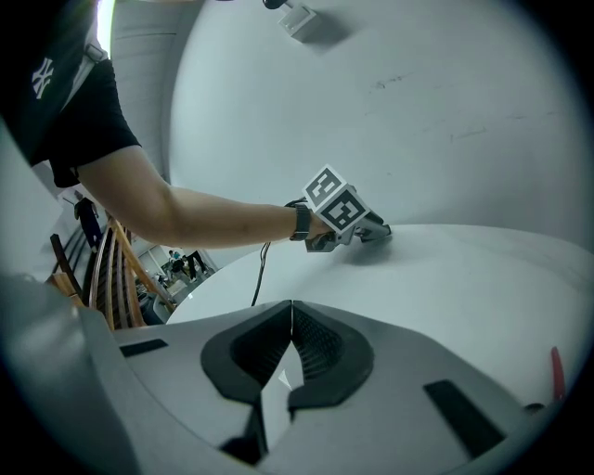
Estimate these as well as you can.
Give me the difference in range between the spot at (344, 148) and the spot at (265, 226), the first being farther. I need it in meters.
Around 0.083m.
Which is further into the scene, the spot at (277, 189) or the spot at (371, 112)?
The spot at (277, 189).
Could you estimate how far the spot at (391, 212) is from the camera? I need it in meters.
Around 0.324m.
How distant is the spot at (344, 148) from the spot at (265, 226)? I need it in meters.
Around 0.283m.
